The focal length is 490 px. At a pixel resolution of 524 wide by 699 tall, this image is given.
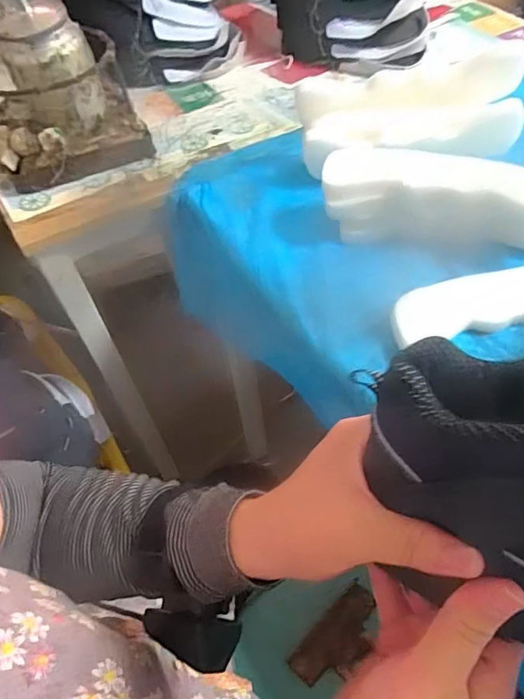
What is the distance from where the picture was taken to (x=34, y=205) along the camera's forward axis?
699 millimetres

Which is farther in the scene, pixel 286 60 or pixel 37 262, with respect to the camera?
pixel 286 60

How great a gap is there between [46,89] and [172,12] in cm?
30.9

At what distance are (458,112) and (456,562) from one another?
597mm

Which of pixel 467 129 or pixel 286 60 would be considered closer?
pixel 467 129

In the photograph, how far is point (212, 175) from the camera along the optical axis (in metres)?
0.724

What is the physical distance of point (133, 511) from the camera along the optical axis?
0.323 m

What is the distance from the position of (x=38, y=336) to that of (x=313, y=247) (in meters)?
0.632

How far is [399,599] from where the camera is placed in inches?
9.83

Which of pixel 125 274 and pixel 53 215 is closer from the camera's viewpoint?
pixel 53 215

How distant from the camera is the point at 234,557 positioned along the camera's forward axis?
0.259m

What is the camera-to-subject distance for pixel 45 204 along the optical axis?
69.7 cm

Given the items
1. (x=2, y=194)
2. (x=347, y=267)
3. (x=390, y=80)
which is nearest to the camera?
(x=347, y=267)

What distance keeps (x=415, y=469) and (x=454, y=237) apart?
1.512ft

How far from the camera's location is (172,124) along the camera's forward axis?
0.811 meters

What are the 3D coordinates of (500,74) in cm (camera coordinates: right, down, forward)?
(28.1, -31.6, 58.8)

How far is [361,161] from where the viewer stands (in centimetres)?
59.4

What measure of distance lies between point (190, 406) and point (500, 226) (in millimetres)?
597

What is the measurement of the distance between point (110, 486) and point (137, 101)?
711 millimetres

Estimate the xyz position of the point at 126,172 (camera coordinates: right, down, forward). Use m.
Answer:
(-0.184, -0.238, 0.731)

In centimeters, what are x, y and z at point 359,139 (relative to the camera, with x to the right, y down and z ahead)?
(12.5, -25.9, 63.9)

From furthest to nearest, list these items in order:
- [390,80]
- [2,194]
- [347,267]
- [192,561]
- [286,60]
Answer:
[286,60]
[2,194]
[390,80]
[347,267]
[192,561]

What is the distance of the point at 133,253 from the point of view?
750 mm
